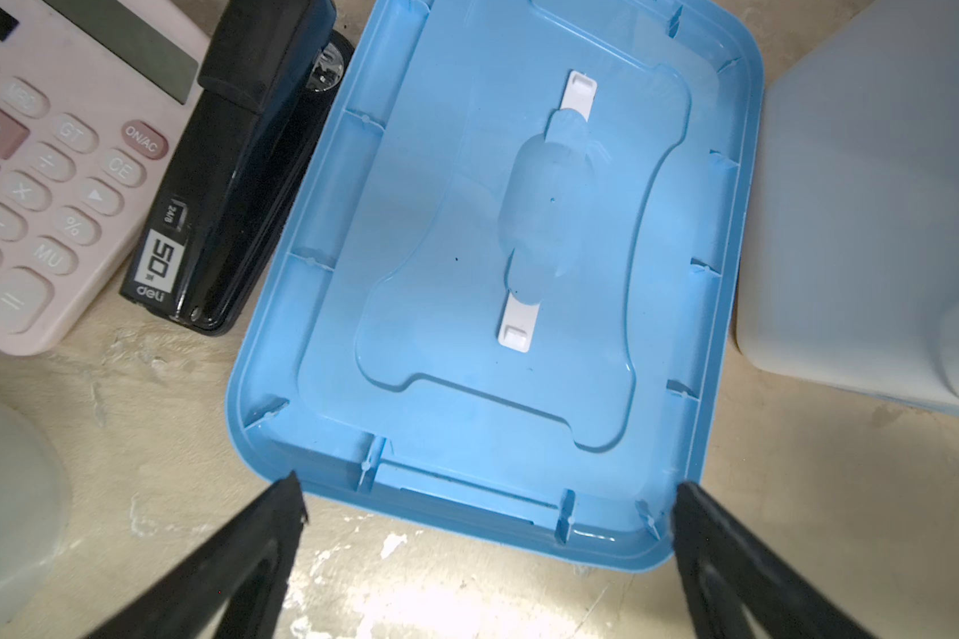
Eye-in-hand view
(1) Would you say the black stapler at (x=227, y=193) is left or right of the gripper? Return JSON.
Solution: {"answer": "left"}
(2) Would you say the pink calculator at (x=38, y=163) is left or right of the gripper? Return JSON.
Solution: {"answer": "left"}
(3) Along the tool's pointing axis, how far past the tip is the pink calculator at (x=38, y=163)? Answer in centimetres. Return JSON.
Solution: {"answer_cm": 9.9}
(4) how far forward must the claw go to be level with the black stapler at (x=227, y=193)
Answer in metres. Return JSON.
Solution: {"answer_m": 0.089}
